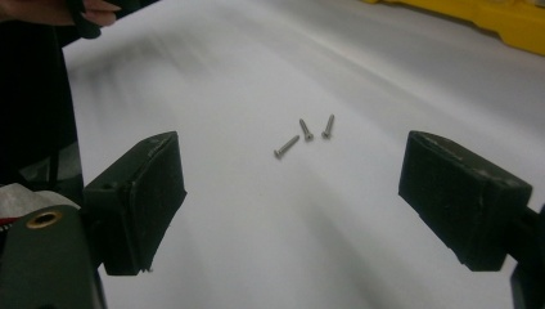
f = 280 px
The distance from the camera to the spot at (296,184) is 19 cm.
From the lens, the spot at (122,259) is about 7 cm away.
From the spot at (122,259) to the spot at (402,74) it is 23 cm.
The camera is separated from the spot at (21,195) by 23 cm.
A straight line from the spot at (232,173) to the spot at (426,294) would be 14 cm long.
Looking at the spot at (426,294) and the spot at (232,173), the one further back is the spot at (232,173).
